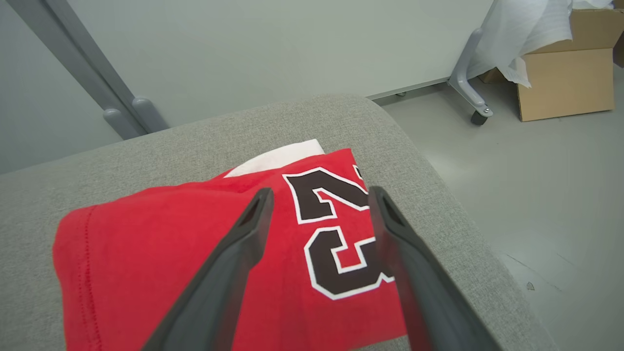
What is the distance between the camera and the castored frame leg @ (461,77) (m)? 0.762
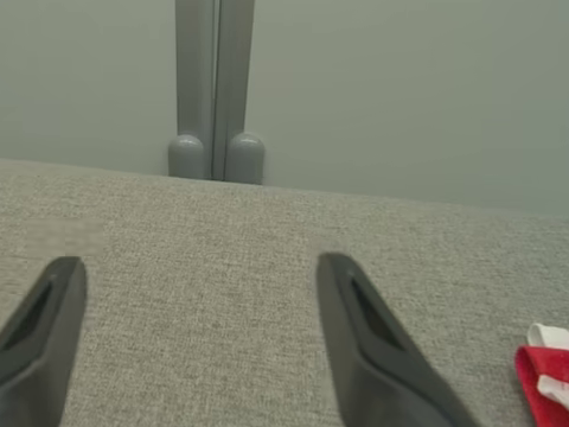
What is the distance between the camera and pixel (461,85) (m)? 0.555
